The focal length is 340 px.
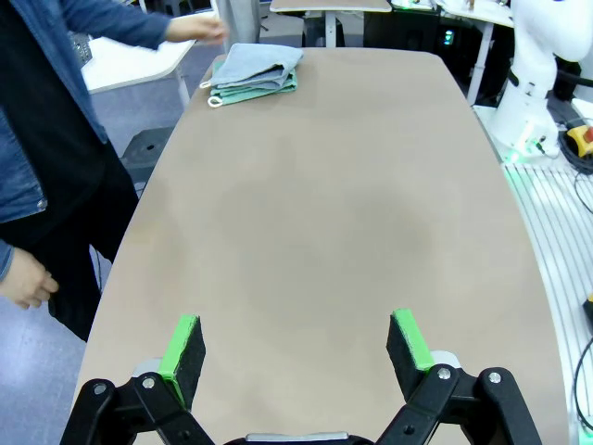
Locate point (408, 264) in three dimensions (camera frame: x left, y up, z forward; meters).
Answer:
(-0.139, -0.045, 0.399)

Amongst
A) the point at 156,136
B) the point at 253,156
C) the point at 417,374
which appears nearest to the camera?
the point at 417,374

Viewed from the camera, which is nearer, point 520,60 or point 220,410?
point 220,410

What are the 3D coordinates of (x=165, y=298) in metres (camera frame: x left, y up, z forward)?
(0.163, -0.088, 0.393)

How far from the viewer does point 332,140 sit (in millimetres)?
552

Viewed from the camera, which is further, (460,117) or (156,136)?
(156,136)

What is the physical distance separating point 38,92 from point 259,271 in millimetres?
409

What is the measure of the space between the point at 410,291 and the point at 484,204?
0.198 meters

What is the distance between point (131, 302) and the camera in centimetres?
39.2

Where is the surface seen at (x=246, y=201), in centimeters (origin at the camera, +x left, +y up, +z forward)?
(7.2, 3.9, 48.1)

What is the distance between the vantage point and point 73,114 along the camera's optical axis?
43.0 centimetres

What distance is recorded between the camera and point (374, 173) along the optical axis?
49.8 cm

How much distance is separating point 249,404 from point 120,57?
114.7cm

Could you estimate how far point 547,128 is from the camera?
0.645 metres

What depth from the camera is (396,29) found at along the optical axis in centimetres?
159.6

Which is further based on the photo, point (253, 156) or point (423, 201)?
point (253, 156)

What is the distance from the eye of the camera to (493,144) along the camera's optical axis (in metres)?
0.727

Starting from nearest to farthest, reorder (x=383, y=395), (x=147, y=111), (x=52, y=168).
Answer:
(x=383, y=395) < (x=52, y=168) < (x=147, y=111)

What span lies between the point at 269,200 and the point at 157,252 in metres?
0.174

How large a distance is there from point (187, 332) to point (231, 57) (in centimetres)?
73.7

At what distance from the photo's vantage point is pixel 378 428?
0.287m

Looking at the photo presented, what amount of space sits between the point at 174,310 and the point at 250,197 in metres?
0.193

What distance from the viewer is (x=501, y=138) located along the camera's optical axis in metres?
0.717
